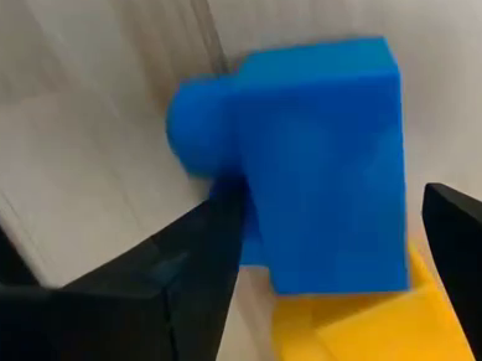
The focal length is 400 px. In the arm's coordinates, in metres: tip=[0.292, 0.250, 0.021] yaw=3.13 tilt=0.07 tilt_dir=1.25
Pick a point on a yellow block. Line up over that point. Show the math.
Yellow block: pixel (362, 324)
Spot straight below the gripper: (336, 206)
Gap right in the picture ≈ 0.009 m
Gap up in the picture ≈ -0.041 m
Picture right, in the arm's axes = (cos(yaw), sin(yaw)) = (cos(3.13), sin(3.13)) = (-1.000, 0.012)
Picture up, in the arm's axes = (-sin(yaw), cos(yaw)) = (-0.012, -1.000)
Move = gap right × picture right + gap up × picture up = 0.009 × (-1.000, 0.012) + (-0.041) × (-0.012, -1.000) = (-0.009, 0.041) m
Target = tip + move = (0.292, 0.250) + (-0.009, 0.041) = (0.283, 0.291) m
Distance to move = √((-0.009)² + 0.041²) = 0.042 m
Lined up before the move (within 0.02 m)? 0.042 ≥ 0.02, so no
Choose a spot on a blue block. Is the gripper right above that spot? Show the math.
Blue block: pixel (317, 163)
Spot straight below the gripper: (336, 206)
Gap right in the picture ≈ -0.006 m
Gap up in the picture ≈ 0.019 m
Picture right, in the arm's axes = (cos(yaw), sin(yaw)) = (cos(3.13), sin(3.13)) = (-1.000, 0.012)
Picture up, in the arm's axes = (-sin(yaw), cos(yaw)) = (-0.012, -1.000)
Move = gap right × picture right + gap up × picture up = -0.006 × (-1.000, 0.012) + 0.019 × (-0.012, -1.000) = (0.006, -0.019) m
Target = tip + move = (0.292, 0.250) + (0.006, -0.019) = (0.298, 0.231) m
Distance to move = √(0.006² + (-0.019)²) = 0.01992 m
Lined up (within 0.02 m)? 0.01992 < 0.02, so yes
